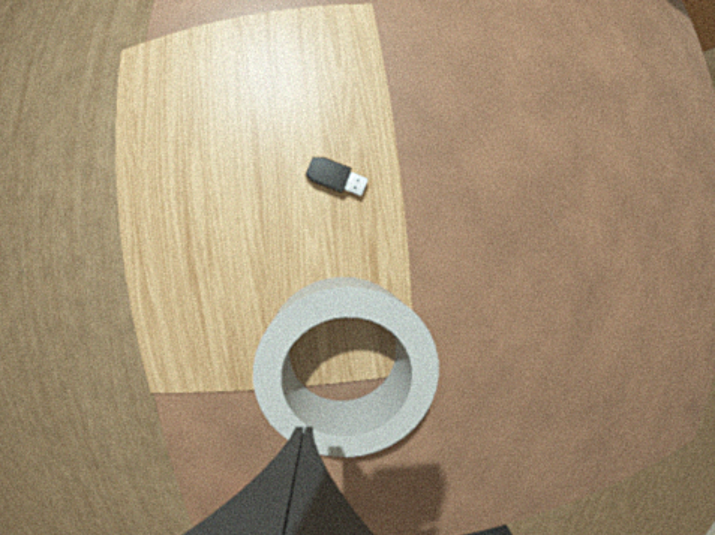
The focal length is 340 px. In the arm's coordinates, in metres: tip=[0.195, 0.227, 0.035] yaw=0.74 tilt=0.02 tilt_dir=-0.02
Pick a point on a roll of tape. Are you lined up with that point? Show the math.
Roll of tape: pixel (361, 414)
Spot straight below the gripper: (312, 356)
Offset right in the image ≈ 0.033 m
Offset up in the image ≈ -0.033 m
Image right, in the arm's axes = (cos(yaw), sin(yaw)) = (cos(0.74), sin(0.74)) = (0.738, 0.674)
Image up, in the arm's axes = (-sin(yaw), cos(yaw)) = (-0.674, 0.738)
Move = offset right × image right + offset up × image up = 0.033 × (0.738, 0.674) + (-0.033) × (-0.674, 0.738) = (0.047, -0.002) m
Target = tip + move = (0.195, 0.227) + (0.047, -0.002) = (0.242, 0.225) m
Distance to move = √(0.047² + (-0.002)²) = 0.047 m
Lined up (within 0.02 m)? 0.047 ≥ 0.02, so no
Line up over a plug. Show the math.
Plug: pixel (335, 176)
Spot straight below the gripper: (312, 356)
Offset right in the image ≈ 0.014 m
Offset up in the image ≈ 0.122 m
Image right, in the arm's axes = (cos(yaw), sin(yaw)) = (cos(0.74), sin(0.74)) = (0.738, 0.674)
Image up, in the arm's axes = (-sin(yaw), cos(yaw)) = (-0.674, 0.738)
Move = offset right × image right + offset up × image up = 0.014 × (0.738, 0.674) + 0.122 × (-0.674, 0.738) = (-0.072, 0.099) m
Target = tip + move = (0.195, 0.227) + (-0.072, 0.099) = (0.123, 0.326) m
Distance to move = √((-0.072)² + 0.099²) = 0.122 m
Lined up already (within 0.02 m)? 0.122 ≥ 0.02, so no
